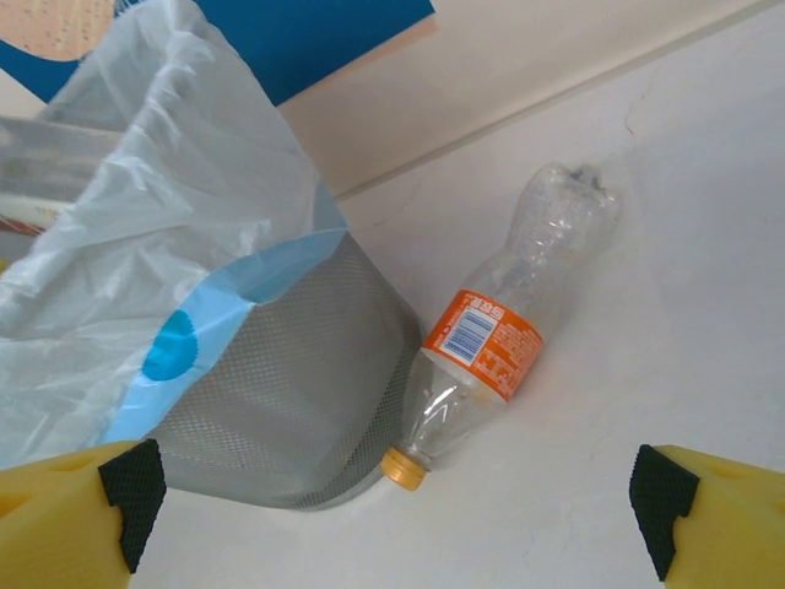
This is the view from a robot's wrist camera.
### If the white plastic bag located at (209, 187) were shoved to the left across the picture, would it head toward the middle or the edge?
the edge

### Cropping away the half of the image without the part of the white plastic bag located at (209, 187), which half would be kept, right or left?
left

